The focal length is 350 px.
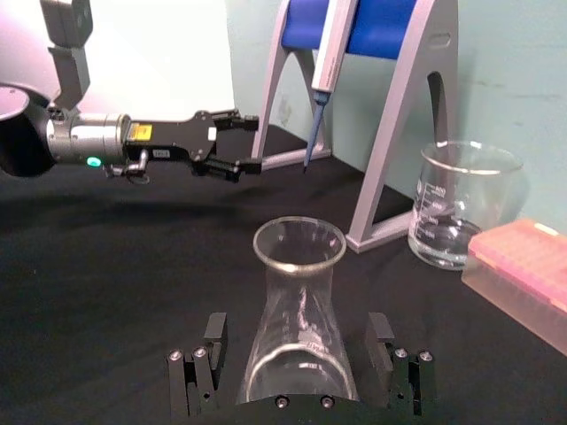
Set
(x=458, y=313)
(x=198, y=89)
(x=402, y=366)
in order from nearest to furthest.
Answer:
(x=402, y=366)
(x=458, y=313)
(x=198, y=89)

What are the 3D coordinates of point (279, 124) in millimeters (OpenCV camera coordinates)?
(-5, -219, 865)

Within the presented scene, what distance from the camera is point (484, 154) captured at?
1.226 feet

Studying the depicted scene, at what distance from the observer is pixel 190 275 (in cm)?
37.6

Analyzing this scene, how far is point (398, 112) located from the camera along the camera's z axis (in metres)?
0.345

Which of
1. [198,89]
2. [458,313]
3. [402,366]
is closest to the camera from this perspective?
[402,366]

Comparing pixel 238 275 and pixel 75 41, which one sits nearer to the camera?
pixel 75 41

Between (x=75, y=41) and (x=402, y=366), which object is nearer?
(x=402, y=366)

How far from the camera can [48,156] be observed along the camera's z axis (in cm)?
37.5

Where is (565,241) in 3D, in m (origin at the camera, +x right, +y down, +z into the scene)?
(0.270, 0.027, 0.328)

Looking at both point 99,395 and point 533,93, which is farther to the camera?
point 533,93

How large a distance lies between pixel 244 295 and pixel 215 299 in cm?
2.9

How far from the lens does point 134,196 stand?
54.7cm

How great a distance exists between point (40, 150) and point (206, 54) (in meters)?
0.799

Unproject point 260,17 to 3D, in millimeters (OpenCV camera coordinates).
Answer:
(-51, -468, 828)

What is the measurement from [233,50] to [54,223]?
2.520ft

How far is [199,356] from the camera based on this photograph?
5.40 inches

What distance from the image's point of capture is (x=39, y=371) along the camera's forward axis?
0.906 ft

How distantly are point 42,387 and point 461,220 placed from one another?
39.5cm

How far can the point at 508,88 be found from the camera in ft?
1.197

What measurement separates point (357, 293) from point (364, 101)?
0.352 meters

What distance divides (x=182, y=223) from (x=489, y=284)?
36.5 cm

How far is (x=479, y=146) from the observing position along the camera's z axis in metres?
0.380
